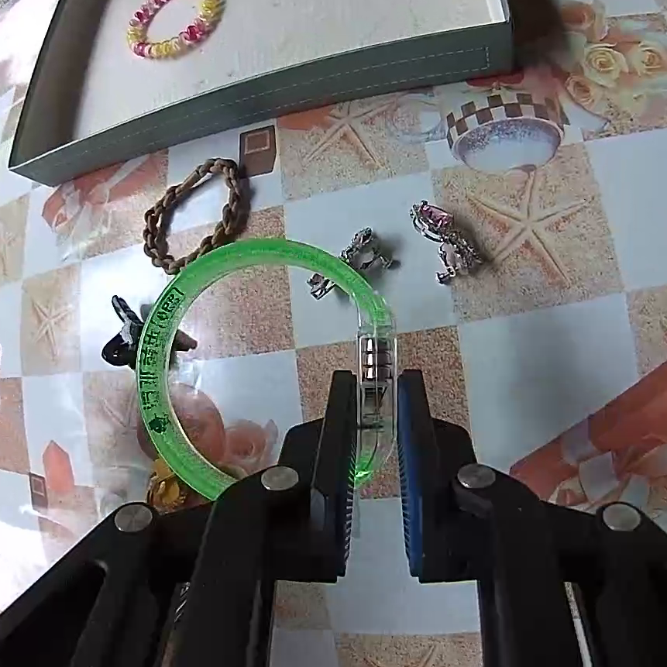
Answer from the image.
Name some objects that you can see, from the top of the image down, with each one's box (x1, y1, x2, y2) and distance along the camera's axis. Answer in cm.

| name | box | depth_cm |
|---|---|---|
| brown braided bracelet | [143, 158, 249, 275] | 20.9 |
| silver hair clip | [411, 201, 484, 284] | 17.1 |
| silver hair clip | [308, 228, 394, 300] | 18.9 |

